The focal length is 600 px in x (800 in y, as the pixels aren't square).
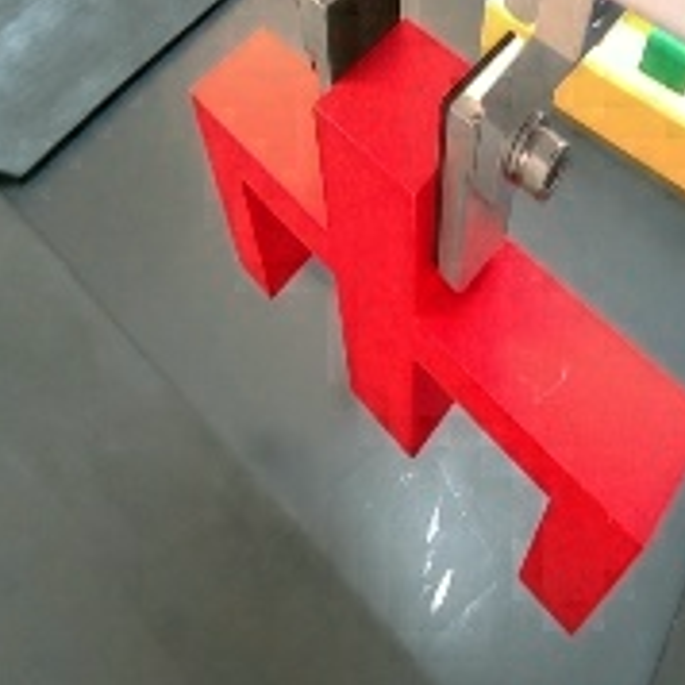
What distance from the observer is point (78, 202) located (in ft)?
1.677

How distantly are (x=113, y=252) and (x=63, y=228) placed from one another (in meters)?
0.050

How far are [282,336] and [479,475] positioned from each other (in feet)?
0.528

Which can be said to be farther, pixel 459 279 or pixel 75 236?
pixel 75 236

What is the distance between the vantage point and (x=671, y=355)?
42.2 centimetres

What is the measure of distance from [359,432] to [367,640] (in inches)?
4.21

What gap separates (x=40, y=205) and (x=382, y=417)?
0.425m

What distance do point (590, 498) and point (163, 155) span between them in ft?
1.558

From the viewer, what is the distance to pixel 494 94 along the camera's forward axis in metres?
0.103

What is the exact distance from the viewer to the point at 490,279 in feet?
0.474

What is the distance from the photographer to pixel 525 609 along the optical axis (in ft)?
1.197

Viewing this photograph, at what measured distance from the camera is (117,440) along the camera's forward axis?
36.8 cm

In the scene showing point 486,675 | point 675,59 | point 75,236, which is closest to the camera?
point 486,675

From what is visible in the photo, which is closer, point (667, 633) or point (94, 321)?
point (667, 633)

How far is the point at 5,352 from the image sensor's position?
0.377m

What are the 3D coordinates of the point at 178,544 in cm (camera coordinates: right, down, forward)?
(-8.9, 8.3, 33.4)

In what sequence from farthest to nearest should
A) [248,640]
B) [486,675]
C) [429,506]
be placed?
[429,506] → [486,675] → [248,640]

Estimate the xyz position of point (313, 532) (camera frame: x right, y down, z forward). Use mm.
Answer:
(-18, 93, 394)

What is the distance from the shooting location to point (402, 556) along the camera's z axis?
0.384 metres

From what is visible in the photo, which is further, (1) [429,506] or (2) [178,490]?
(1) [429,506]

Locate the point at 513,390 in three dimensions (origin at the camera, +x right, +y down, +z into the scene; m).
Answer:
(0.038, 0.008, 0.133)

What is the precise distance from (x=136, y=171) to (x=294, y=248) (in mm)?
343

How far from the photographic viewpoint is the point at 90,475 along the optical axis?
1.116 ft
